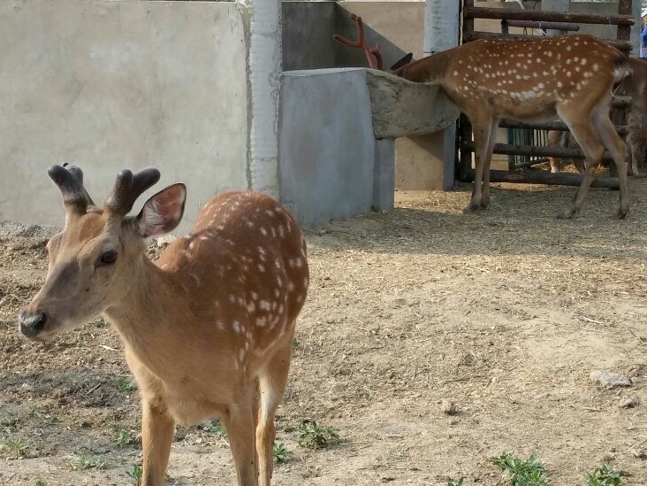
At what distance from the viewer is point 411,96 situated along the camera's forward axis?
11.6 m

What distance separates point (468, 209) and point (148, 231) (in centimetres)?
774

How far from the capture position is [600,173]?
14.0 metres

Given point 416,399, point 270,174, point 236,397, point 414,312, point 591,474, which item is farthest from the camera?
point 270,174

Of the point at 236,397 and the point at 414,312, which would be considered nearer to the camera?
the point at 236,397

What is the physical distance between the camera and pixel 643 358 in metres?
6.98

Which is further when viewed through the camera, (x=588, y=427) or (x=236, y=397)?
(x=588, y=427)

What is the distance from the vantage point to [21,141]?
32.8 feet

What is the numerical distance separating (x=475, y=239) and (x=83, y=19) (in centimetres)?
372

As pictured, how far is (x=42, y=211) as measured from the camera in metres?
10.0

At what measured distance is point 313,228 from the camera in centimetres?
1016

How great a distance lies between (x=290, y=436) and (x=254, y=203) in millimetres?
1417

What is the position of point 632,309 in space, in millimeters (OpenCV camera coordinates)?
(2065, 443, 8044)

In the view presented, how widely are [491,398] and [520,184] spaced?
7364mm

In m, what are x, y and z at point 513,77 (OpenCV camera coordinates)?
(1.79, -1.55, 11.40)

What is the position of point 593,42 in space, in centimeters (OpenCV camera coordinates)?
(252, -186, 1131)

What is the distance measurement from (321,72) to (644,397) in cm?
491

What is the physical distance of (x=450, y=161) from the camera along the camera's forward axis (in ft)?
42.2

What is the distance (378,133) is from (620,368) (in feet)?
15.9

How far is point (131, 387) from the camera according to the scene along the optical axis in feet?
21.9

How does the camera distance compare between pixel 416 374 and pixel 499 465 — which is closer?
pixel 499 465

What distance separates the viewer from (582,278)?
8816mm

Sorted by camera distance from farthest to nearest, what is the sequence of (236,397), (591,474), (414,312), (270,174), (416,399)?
(270,174)
(414,312)
(416,399)
(591,474)
(236,397)
